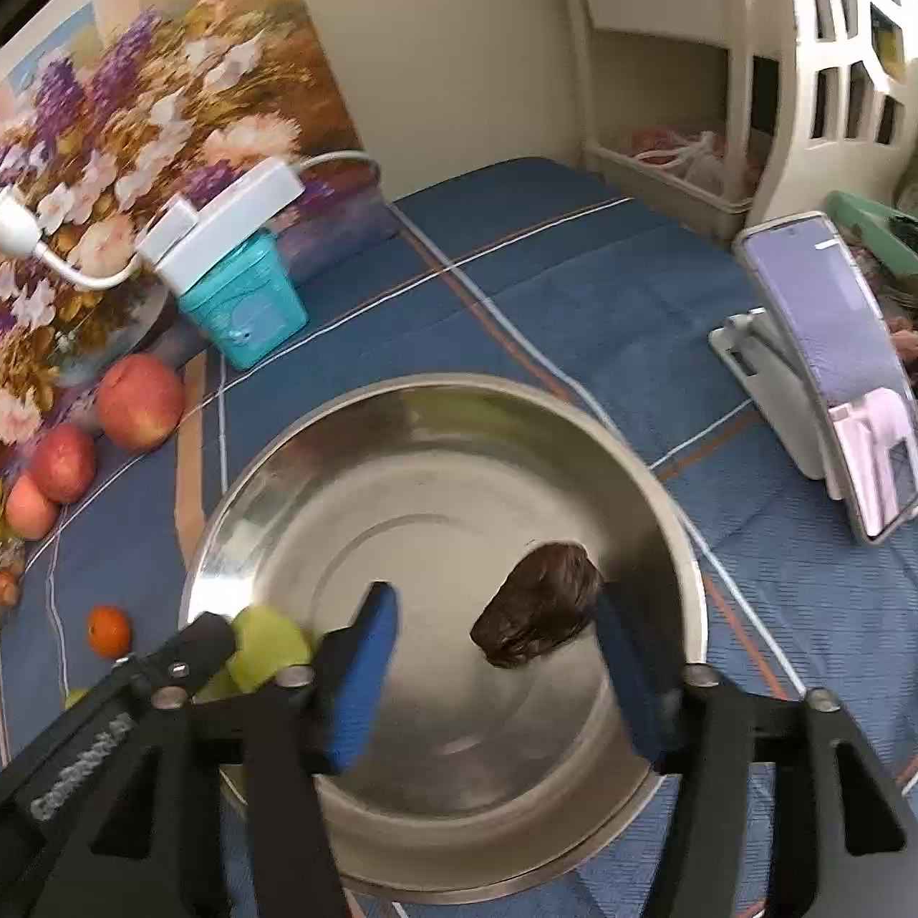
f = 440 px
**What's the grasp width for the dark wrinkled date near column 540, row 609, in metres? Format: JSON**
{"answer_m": 0.034}

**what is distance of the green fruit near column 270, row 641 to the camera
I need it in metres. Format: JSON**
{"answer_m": 0.165}

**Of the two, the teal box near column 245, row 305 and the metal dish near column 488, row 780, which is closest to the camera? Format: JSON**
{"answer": "metal dish"}

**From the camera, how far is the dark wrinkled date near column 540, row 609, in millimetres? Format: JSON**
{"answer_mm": 156}

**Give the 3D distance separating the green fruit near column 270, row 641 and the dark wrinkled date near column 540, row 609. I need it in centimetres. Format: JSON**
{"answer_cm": 11.8}

